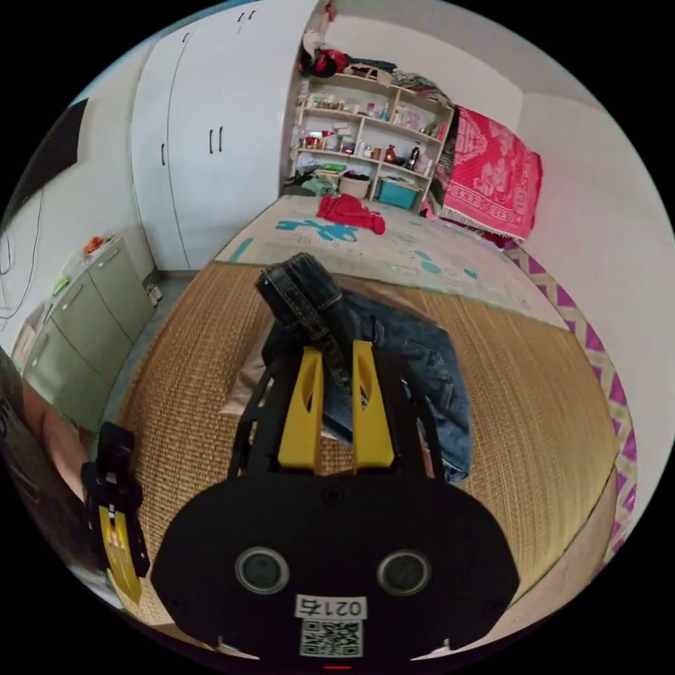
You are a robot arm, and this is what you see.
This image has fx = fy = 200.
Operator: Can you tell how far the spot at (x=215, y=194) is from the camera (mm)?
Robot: Around 1002 mm
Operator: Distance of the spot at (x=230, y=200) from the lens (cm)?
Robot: Around 105.9 cm
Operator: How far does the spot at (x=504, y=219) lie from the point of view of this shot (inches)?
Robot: Around 45.7 in
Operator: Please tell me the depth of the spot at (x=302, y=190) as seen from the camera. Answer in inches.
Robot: Around 50.9 in
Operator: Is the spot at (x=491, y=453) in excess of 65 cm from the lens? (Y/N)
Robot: N
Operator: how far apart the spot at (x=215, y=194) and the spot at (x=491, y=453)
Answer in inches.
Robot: Around 76.5 in
